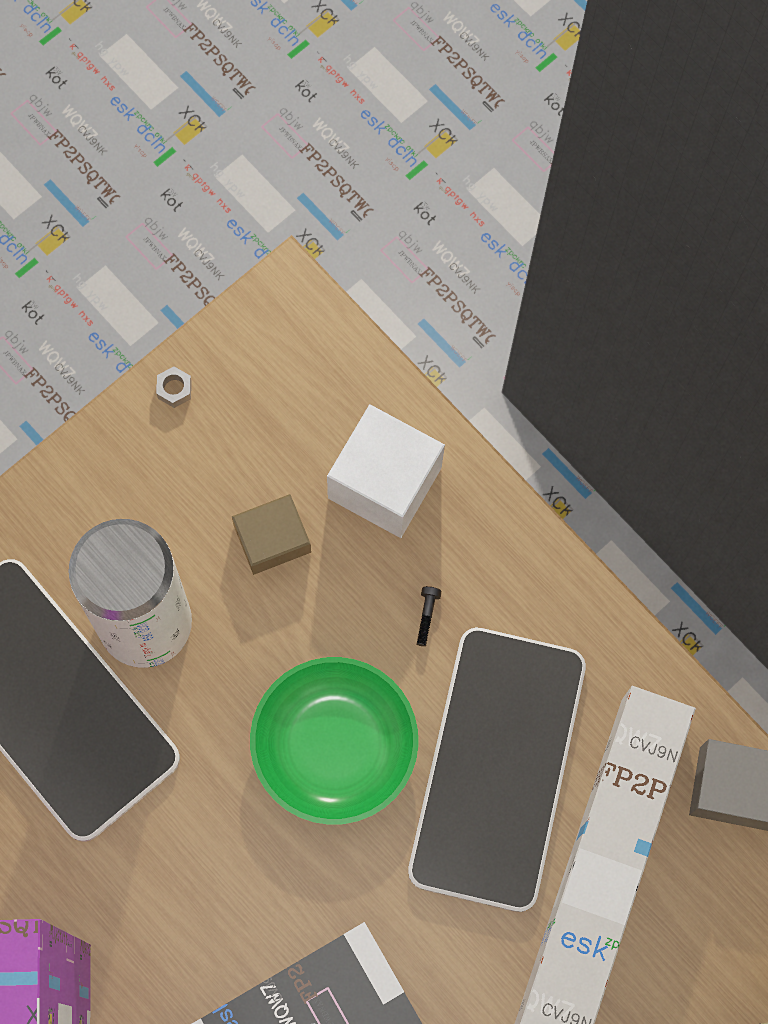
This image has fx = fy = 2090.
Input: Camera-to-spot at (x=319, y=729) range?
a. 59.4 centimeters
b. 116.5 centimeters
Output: b.
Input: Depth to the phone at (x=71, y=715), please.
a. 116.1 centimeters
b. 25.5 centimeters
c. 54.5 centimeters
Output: a.
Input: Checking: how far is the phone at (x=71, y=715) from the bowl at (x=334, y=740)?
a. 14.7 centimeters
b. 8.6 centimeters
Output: a.
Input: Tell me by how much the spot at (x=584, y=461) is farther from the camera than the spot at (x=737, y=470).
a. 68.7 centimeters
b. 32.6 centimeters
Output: b.
